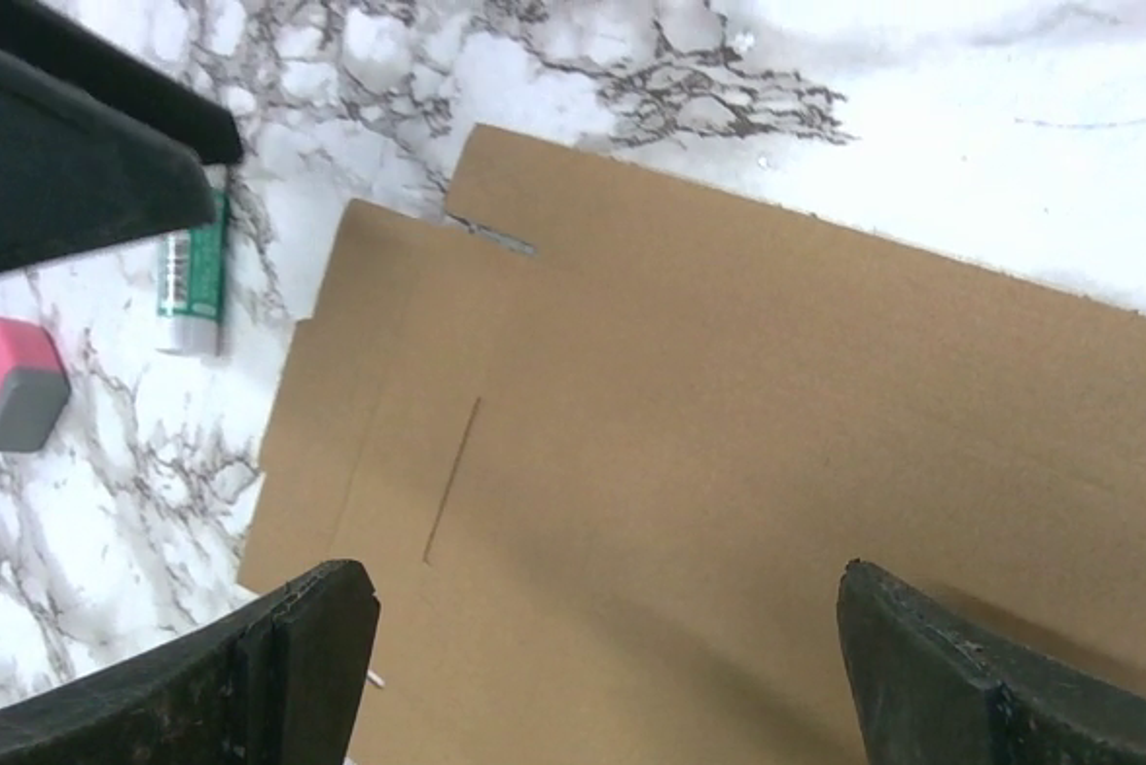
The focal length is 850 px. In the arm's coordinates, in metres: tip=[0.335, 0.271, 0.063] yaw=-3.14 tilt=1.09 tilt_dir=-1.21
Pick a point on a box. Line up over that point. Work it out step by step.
Box: pixel (646, 403)
Spot straight below the gripper: (727, 576)
Error right in the picture: about -0.021 m
Error up in the picture: about 0.040 m
Picture right, in the arm's axes = (cos(yaw), sin(yaw)) = (cos(-3.14), sin(-3.14)) = (-1.000, -0.002)
Picture up, in the arm's axes = (-sin(yaw), cos(yaw)) = (0.002, -1.000)
Move = error right * picture right + error up * picture up = -0.021 * (-1.000, -0.002) + 0.040 * (0.002, -1.000) = (0.021, -0.040) m
New position = tip + move = (0.335, 0.271) + (0.021, -0.040) = (0.356, 0.231) m
Distance to move = sqrt(0.021^2 + (-0.040)^2) = 0.045 m
Lined up before moving (within 0.02 m)? 0.045 >= 0.02, so no
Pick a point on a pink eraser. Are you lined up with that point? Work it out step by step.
Pink eraser: pixel (16, 378)
Spot straight below the gripper: (727, 576)
Error right in the picture: about -0.330 m
Error up in the picture: about 0.083 m
Picture right, in the arm's axes = (cos(yaw), sin(yaw)) = (cos(-3.14), sin(-3.14)) = (-1.000, -0.002)
Picture up, in the arm's axes = (-sin(yaw), cos(yaw)) = (0.002, -1.000)
Move = error right * picture right + error up * picture up = -0.330 * (-1.000, -0.002) + 0.083 * (0.002, -1.000) = (0.330, -0.082) m
New position = tip + move = (0.335, 0.271) + (0.330, -0.082) = (0.665, 0.189) m
Distance to move = sqrt(0.330^2 + (-0.082)^2) = 0.340 m
Lined up (within 0.02 m)? 0.340 >= 0.02, so no
